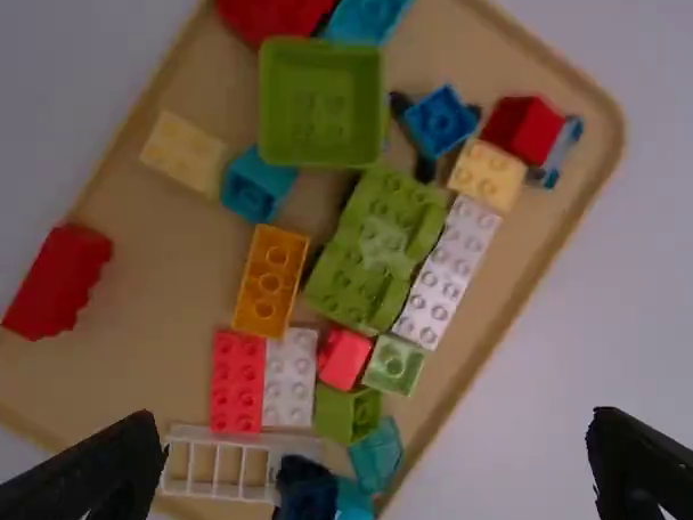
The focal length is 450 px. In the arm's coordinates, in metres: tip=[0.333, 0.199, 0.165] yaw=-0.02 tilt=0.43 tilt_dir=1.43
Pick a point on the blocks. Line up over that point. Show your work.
Blocks: at (378, 252)
Going straight down, the gripper lands at: (359, 321)
Error right in the image ≈ 0.011 m
Error up in the image ≈ 0.041 m
Image right, in the arm's axes = (cos(yaw), sin(yaw)) = (cos(-0.02), sin(-0.02)) = (1.000, -0.020)
Image up, in the arm's axes = (-sin(yaw), cos(yaw)) = (0.020, 1.000)
Move = error right * image right + error up * image up = 0.011 * (1.000, -0.020) + 0.041 * (0.020, 1.000) = (0.012, 0.041) m
Target = tip + move = (0.333, 0.199) + (0.012, 0.041) = (0.345, 0.240) m
Distance to move = sqrt(0.012^2 + 0.041^2) = 0.043 m
Lined up already (within 0.02 m)? 0.043 >= 0.02, so no
